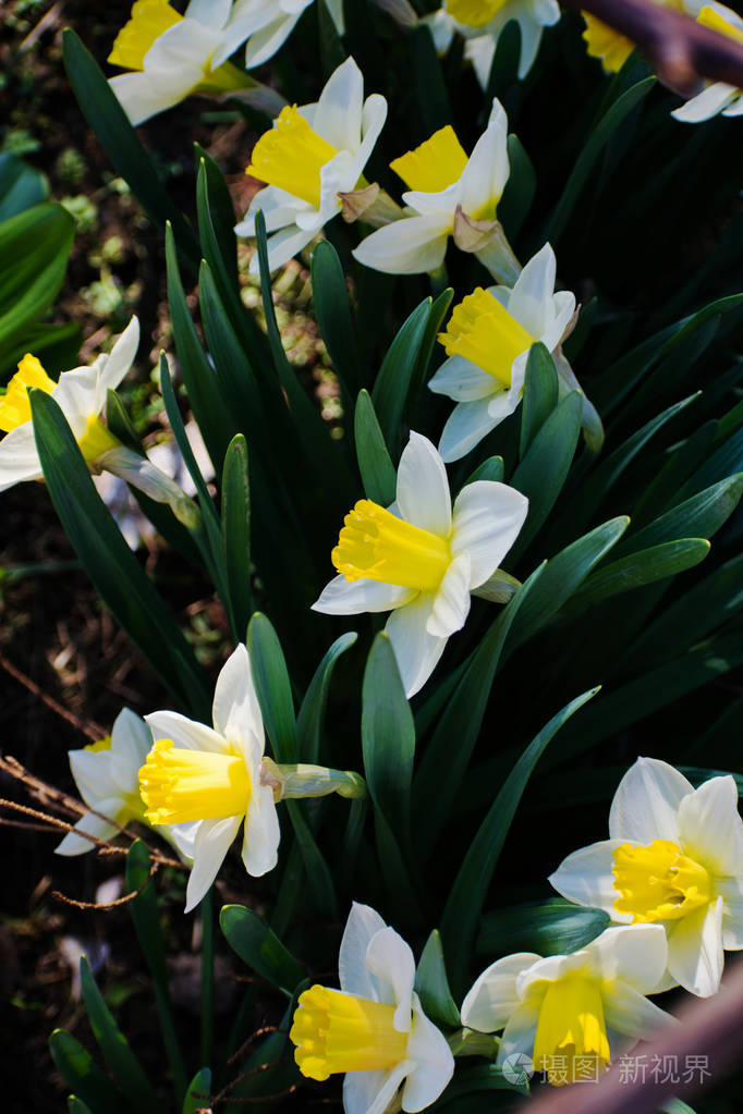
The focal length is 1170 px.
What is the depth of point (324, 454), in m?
0.45
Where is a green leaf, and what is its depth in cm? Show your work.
Position in the image: (113, 560)
Opposite edges: (32, 392), (198, 715)
Size in the image = sqrt((198 - 32)^2 + (715 - 392)^2) = 363 px
Real size: about 13.5 cm
Distance = focal length * real size / size in the image = 1170 * 13.5 / 363 = 43.5 cm
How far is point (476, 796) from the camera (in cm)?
43.4
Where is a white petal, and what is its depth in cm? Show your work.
Position in the image: (238, 702)
Opposite edges: (238, 645), (251, 753)
Size in the image = sqrt((251 - 238)^2 + (753 - 645)^2) = 109 px
Real size: about 3.3 cm
Distance = focal length * real size / size in the image = 1170 * 3.3 / 109 = 35.4 cm
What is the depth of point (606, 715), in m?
0.43
